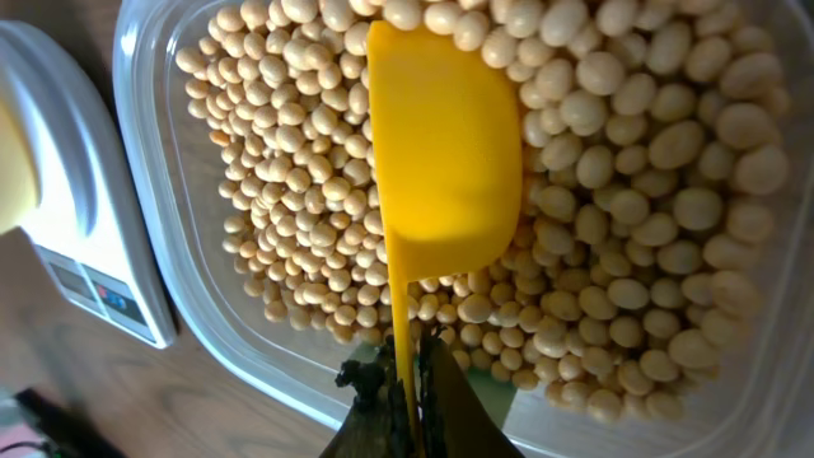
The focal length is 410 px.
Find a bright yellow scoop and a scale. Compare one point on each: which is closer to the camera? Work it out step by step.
Bright yellow scoop: pixel (445, 116), depth ≈ 8.2 cm
Scale: pixel (83, 227), depth ≈ 25.9 cm
Comparison: 8.2 < 25.9
Closer to the camera: bright yellow scoop
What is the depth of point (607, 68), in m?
0.07
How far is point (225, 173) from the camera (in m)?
0.13
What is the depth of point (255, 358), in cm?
12.9
